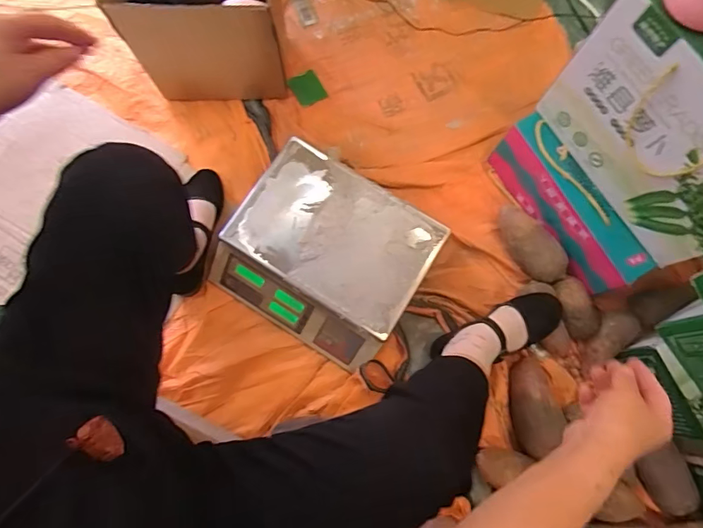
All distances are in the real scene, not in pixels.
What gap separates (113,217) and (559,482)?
1.698 ft

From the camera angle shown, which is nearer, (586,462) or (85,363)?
(586,462)

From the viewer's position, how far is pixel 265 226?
770mm

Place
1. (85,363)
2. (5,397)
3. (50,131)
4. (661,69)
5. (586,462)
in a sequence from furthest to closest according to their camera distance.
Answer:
(50,131) > (661,69) > (85,363) > (5,397) > (586,462)

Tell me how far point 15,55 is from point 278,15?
26.57 inches

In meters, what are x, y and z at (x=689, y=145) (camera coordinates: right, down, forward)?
(0.451, -0.159, 0.594)

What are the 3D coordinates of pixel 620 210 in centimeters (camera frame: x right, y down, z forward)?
(45.3, -9.0, 74.9)

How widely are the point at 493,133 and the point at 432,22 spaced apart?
312mm

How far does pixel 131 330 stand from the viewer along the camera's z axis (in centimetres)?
52.4

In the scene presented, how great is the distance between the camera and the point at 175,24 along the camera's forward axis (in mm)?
729

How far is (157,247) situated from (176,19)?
41.1cm

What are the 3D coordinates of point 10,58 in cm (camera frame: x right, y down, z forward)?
(-28.6, -17.2, 37.3)

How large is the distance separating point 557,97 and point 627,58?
0.136 meters

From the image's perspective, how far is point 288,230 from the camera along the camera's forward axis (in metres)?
0.772

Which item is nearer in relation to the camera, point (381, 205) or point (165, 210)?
point (165, 210)

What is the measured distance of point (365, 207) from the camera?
2.577 feet

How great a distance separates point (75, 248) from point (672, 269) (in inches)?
39.98

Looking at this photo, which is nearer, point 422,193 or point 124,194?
point 124,194

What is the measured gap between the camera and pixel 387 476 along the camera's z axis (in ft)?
1.371

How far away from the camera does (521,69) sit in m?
0.968

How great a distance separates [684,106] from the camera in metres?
0.573

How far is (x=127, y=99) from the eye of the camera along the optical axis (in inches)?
36.77

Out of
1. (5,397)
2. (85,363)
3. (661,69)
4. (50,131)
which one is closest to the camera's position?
(5,397)
